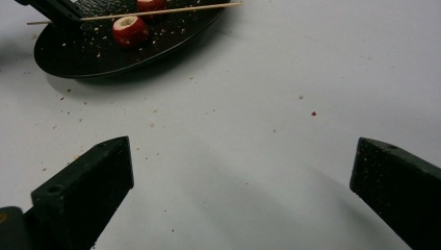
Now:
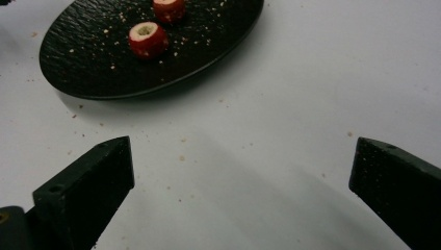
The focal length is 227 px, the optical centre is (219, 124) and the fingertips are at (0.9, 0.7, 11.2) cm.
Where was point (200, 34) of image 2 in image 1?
[177, 26]
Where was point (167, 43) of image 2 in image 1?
[147, 33]
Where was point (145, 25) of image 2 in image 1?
[128, 18]
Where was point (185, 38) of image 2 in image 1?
[164, 29]
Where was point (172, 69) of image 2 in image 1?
[149, 52]
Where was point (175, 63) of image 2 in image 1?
[152, 48]
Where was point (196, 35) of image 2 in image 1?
[173, 27]
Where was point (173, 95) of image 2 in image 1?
[150, 76]
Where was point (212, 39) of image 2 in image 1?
[187, 28]
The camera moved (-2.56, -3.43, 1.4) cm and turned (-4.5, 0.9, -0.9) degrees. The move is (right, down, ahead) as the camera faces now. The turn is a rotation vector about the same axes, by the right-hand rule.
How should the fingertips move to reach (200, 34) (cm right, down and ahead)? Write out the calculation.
Match in image 1: (177, 26)
Lens distortion: small
Without the rotation = (177, 26) rotated by (4.5, -0.9, 0.9) degrees = (173, 3)
Disparity in y = 3 − 34 = -31 px
Pixels from centre = 3 − 124 = -121 px
Depth = (focal length × move down − pixels from centre × move ahead) ÷ disparity = (227 × (-3.43) − (-121) × 1.4) ÷ (-31) = (-778.61 − (-169.4)) ÷ (-31) = -609.21 ÷ (-31) = 19.7 cm
Right of the camera = (x − centre x) × depth ÷ focal length = (200 − 219) × 19.7 ÷ 227 = -1.6 cm
Down from the camera = (y − centre y) × depth ÷ focal length = (34 − 124) × 19.7 ÷ 227 = -7.8 cm
From the fingertips = (right, down, depth) − fingertips = (-1.6, -7.8, 19.7) − (0.9, 0.7, 11.2) = (-2.5, -8.5, 8.5) cm
Would the fingertips close on that exact spot? no
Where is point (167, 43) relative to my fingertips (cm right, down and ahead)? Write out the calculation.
Match in image 1: (147, 33)
Lens distortion: small
Without the rotation = (147, 33) rotated by (4.5, -0.9, 0.9) degrees = (142, 10)
Disparity in y = 10 − 43 = -33 px
Pixels from centre = 10 − 124 = -114 px
Depth = (focal length × move down − pixels from centre × move ahead) ÷ disparity = (227 × (-3.43) − (-114) × 1.4) ÷ (-33) = (-778.61 − (-159.6)) ÷ (-33) = -619.01 ÷ (-33) = 18.8 cm
Right of the camera = (x − centre x) × depth ÷ focal length = (167 − 219) × 18.8 ÷ 227 = -4.3 cm
Down from the camera = (y − centre y) × depth ÷ focal length = (43 − 124) × 18.8 ÷ 227 = -6.7 cm
From the fingertips = (right, down, depth) − fingertips = (-4.3, -6.7, 18.8) − (0.9, 0.7, 11.2) = (-5.2, -7.4, 7.6) cm
Would the fingertips close on that exact spot? no
